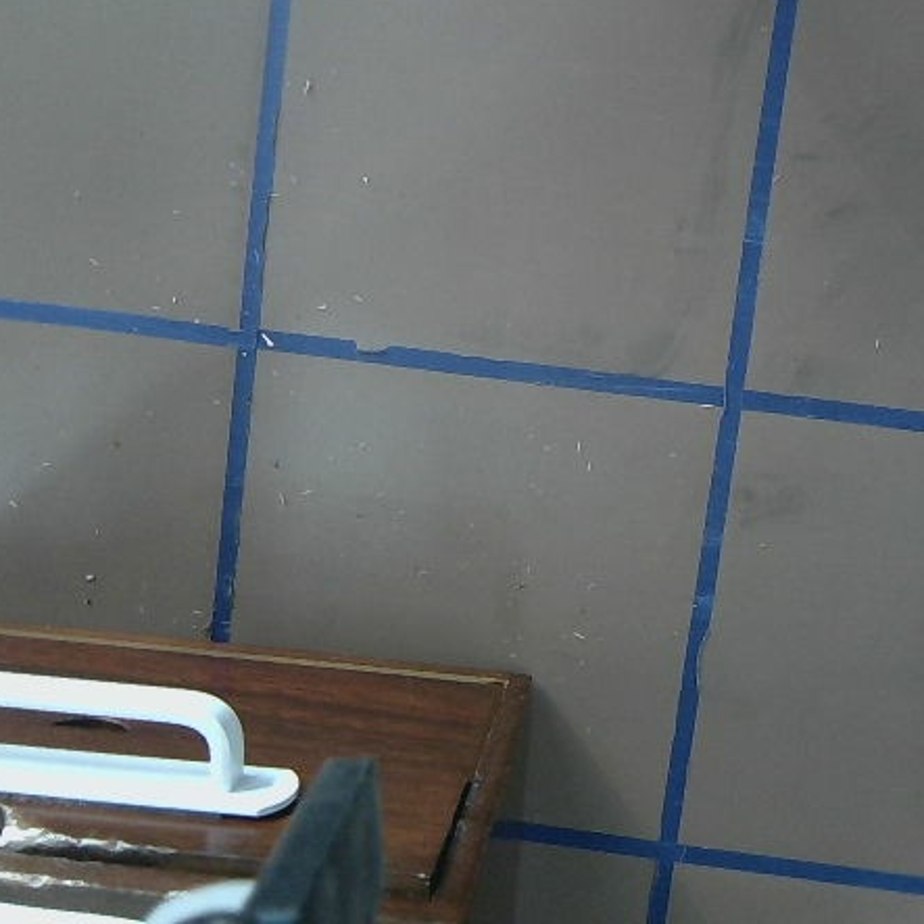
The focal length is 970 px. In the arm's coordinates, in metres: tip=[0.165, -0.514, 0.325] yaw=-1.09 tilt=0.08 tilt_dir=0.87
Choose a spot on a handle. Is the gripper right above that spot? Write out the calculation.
Handle: pixel (217, 787)
Spot straight below the gripper: (643, 520)
Offset right in the image ≈ -0.165 m
Offset up in the image ≈ -0.084 m
Image right, in the arm's axes = (cos(yaw), sin(yaw)) = (cos(-1.09), sin(-1.09)) = (0.462, -0.887)
Image up, in the arm's axes = (-sin(yaw), cos(yaw)) = (0.887, 0.462)
Move = offset right × image right + offset up × image up = -0.165 × (0.462, -0.887) + (-0.084) × (0.887, 0.462) = (-0.151, 0.108) m
Goal = tip + move = (0.165, -0.514) + (-0.151, 0.108) = (0.014, -0.406) m
Distance to move = √((-0.151)² + 0.108²) = 0.186 m
Lined up (within 0.02 m)? 0.186 ≥ 0.02, so no
